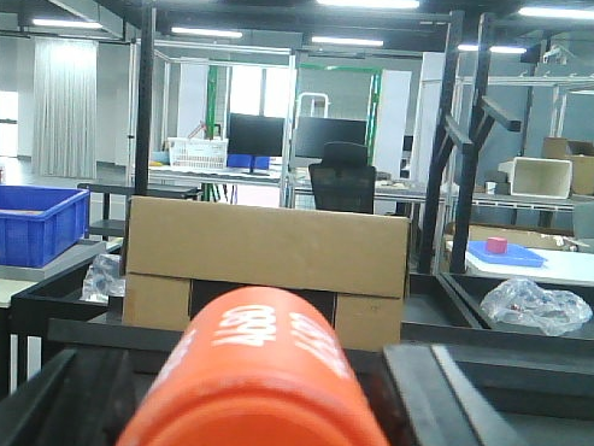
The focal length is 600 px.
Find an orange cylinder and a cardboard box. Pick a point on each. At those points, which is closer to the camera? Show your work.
Orange cylinder: at (257, 435), depth ~ 7.8 cm
Cardboard box: at (269, 250), depth ~ 95.6 cm
Compare the depths: 7.8 < 95.6
Answer: orange cylinder
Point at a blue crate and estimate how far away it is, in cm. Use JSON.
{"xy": [4, 222], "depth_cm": 151.4}
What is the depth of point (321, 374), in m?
0.088
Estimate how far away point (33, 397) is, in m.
0.088
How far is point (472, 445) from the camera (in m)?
0.077
